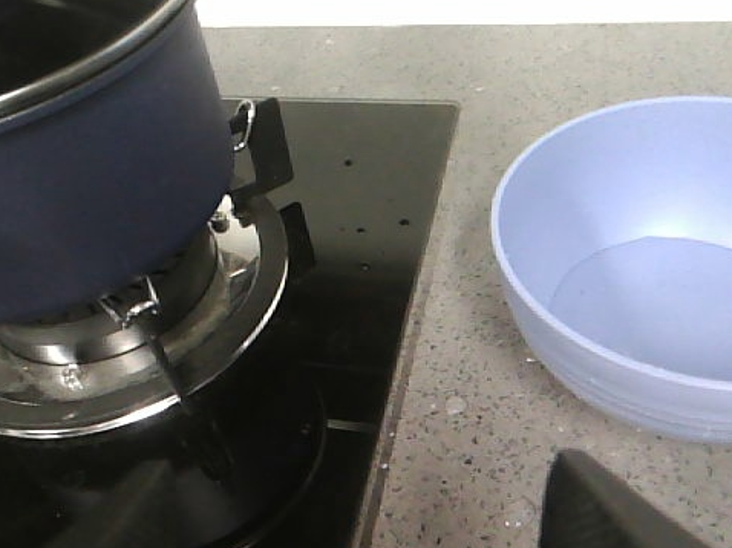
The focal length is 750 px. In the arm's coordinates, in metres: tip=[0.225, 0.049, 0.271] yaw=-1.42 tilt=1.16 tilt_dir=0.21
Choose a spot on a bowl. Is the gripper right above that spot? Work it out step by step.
Bowl: at (671, 230)
Where the gripper would land: below the image
Error right in the image ≈ 0.118 m
Error up in the image ≈ 0.193 m
Image right, in the arm's axes = (cos(yaw), sin(yaw)) = (cos(-1.42), sin(-1.42)) = (0.150, -0.989)
Image up, in the arm's axes = (-sin(yaw), cos(yaw)) = (0.989, 0.150)
Move = error right · image right + error up · image up = 0.118 · (0.150, -0.989) + 0.193 · (0.989, 0.150) = (0.209, -0.088) m
Goal = tip + move = (0.225, 0.049) + (0.209, -0.088) = (0.434, -0.039) m
Length of the move = √(0.209² + (-0.088)²) = 0.227 m
Lined up (within 0.02 m)? 0.227 ≥ 0.02, so no
